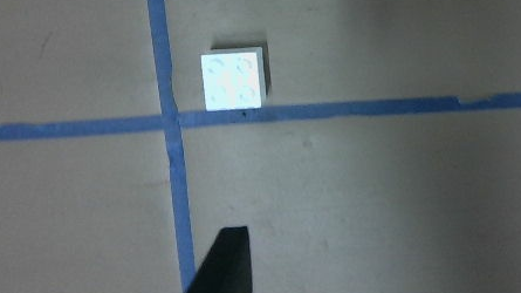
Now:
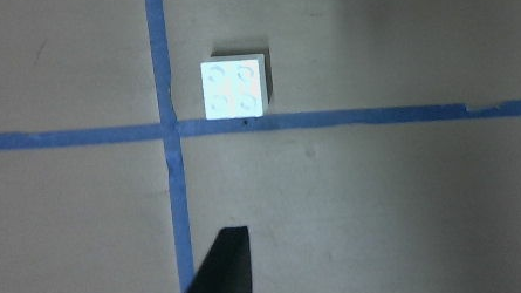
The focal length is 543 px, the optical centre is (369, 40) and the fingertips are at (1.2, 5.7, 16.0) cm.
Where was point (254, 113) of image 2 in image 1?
[253, 104]
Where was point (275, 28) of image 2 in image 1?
[274, 22]
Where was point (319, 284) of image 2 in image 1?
[315, 271]
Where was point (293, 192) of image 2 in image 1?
[290, 182]
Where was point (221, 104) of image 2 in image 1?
[221, 96]
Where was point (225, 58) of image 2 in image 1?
[224, 50]
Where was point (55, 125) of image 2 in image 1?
[59, 116]
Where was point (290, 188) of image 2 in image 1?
[288, 178]
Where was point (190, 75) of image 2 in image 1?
[190, 67]
